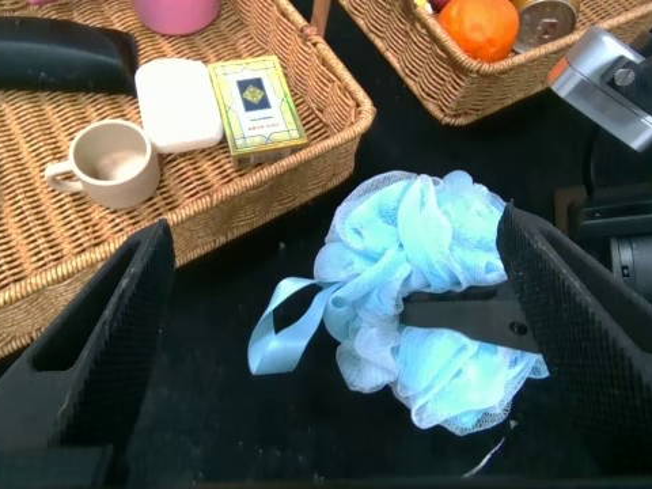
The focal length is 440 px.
1. Could you estimate how far the pouf at pixel (428, 245) is from the camera?
20.2 cm.
2. Find which of pixel (80, 162) and pixel (353, 376) lies farther from the camera.
Pixel (80, 162).
3. What is the direct line distance between the pouf at pixel (428, 245) and pixel (72, 177)?
27.3 cm.
4. Give me the range from the camera to pixel (72, 177).
32.2 cm.
5. Which one's nearer, pixel (588, 310) or pixel (447, 79)?
Pixel (588, 310).
6. What depth would a depth sensor at the camera report for pixel (185, 306)?
30.4 cm.
7. Calculate the distance from pixel (588, 310) to pixel (353, 376).
16.5 cm.
